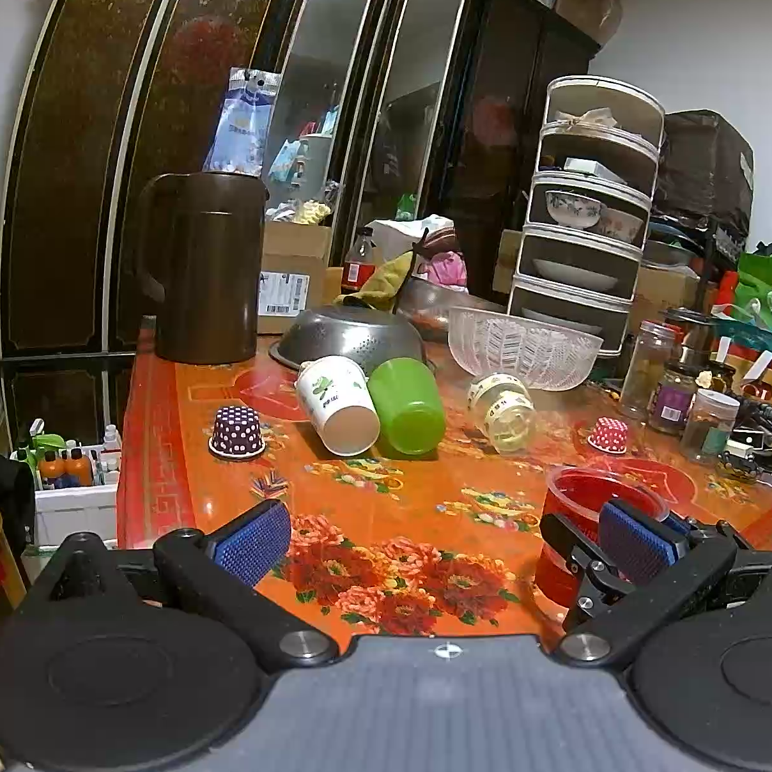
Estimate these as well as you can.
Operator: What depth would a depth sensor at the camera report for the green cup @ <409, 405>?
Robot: Approximately 41.7cm.
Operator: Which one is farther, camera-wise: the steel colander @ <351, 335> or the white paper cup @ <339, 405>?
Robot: The steel colander is deeper.
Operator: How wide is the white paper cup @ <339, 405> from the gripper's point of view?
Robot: It's about 5.8cm across.
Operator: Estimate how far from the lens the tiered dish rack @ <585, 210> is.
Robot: About 74.4cm from the camera.
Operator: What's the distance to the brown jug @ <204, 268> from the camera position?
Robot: The depth is 54.7cm.
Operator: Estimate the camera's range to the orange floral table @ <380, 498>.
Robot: 36.1cm or so.
